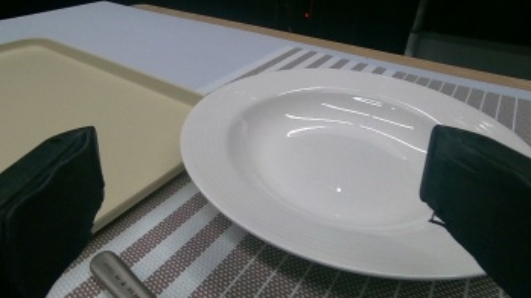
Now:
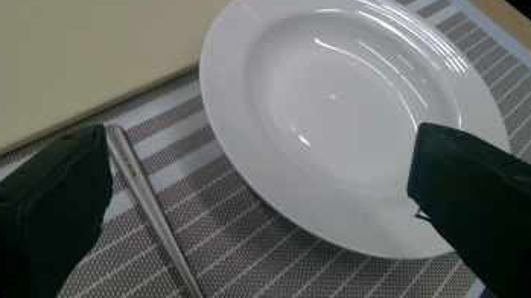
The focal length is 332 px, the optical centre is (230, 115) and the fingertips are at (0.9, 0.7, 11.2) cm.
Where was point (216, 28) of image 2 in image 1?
[187, 124]
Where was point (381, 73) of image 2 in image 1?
[357, 124]
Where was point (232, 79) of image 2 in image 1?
[218, 160]
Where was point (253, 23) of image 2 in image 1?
[223, 115]
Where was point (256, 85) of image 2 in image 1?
[245, 165]
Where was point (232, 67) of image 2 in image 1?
[215, 151]
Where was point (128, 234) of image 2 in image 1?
out of view
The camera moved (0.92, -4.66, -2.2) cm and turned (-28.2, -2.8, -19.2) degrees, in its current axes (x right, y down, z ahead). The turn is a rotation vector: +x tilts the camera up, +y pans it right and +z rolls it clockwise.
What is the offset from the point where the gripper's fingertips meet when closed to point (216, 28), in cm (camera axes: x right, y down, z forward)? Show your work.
In image 1: (187, 124)
Lens distortion: small
With the camera's turn undone = (187, 124) rotated by (28.2, 2.8, 19.2) degrees = (228, -62)
Disparity in y = -62 - 28 = -90 px
Pixels from centre = -62 - 115 = -177 px
Depth = (focal length · move down - pixels from centre · move ahead) / disparity = (332 · (-4.66) - (-177) · (-2.2)) / (-90) = (-1547.12 - 389.4) / (-90) = -1936.52 / (-90) = 21.5 cm
Right of the camera = (x - centre x) · depth / focal length = (216 - 230) · 21.5 / 332 = -0.9 cm
Down from the camera = (y - centre y) · depth / focal length = (28 - 115) · 21.5 / 332 = -5.6 cm
From the fingertips = (right, down, depth) - fingertips = (-0.9, -5.6, 21.5) - (0.9, 0.7, 11.2) = (-1.8, -6.3, 10.3) cm
Between the fingers? no
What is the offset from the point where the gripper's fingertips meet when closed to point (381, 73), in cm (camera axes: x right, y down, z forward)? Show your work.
In image 1: (357, 124)
Lens distortion: small
With the camera's turn undone = (357, 124) rotated by (28.2, 2.8, 19.2) degrees = (405, 2)
Disparity in y = 2 - 73 = -71 px
Pixels from centre = 2 - 115 = -113 px
Depth = (focal length · move down - pixels from centre · move ahead) / disparity = (332 · (-4.66) - (-113) · (-2.2)) / (-71) = (-1547.12 - 248.6) / (-71) = -1795.72 / (-71) = 25.3 cm
Right of the camera = (x - centre x) · depth / focal length = (381 - 230) · 25.3 / 332 = 11.5 cm
Down from the camera = (y - centre y) · depth / focal length = (73 - 115) · 25.3 / 332 = -3.2 cm
From the fingertips = (right, down, depth) - fingertips = (11.5, -3.2, 25.3) - (0.9, 0.7, 11.2) = (10.6, -3.9, 14.1) cm
Between the fingers? no
